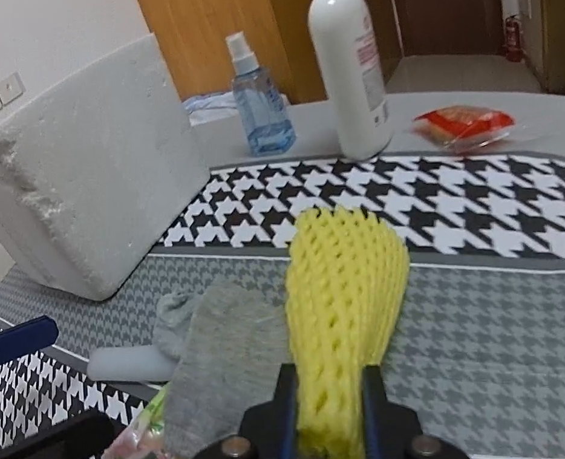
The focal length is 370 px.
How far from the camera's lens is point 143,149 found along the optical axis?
0.955 feet

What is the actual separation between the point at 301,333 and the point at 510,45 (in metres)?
3.662

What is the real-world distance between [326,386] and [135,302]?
202 mm

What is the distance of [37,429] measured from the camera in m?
0.188

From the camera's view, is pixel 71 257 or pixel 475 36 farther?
pixel 475 36

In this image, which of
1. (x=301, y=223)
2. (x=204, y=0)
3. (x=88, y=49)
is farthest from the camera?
(x=204, y=0)

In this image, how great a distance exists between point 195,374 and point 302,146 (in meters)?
0.270

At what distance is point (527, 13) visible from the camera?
7.112ft

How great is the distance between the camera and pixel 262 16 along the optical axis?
1.232 meters

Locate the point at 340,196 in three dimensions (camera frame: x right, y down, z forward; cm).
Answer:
(4.3, -2.5, 27.4)

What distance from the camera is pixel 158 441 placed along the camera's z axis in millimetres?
126

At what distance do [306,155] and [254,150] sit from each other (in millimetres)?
61

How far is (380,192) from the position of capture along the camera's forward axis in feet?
0.862

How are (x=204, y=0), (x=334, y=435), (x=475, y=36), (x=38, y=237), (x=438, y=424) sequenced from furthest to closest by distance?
(x=475, y=36), (x=204, y=0), (x=38, y=237), (x=438, y=424), (x=334, y=435)

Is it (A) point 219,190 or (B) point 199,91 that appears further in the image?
(B) point 199,91

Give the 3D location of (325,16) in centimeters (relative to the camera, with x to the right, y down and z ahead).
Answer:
(2.6, -15.9, 24.1)

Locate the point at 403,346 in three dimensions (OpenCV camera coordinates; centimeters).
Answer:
(5.6, 5.4, 16.0)

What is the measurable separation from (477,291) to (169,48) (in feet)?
5.426

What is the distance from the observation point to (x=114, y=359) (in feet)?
0.656

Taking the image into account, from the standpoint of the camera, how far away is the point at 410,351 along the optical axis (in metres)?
0.157

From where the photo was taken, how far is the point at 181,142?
329 mm

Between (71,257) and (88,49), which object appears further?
(88,49)

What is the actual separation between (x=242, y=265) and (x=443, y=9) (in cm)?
371.1
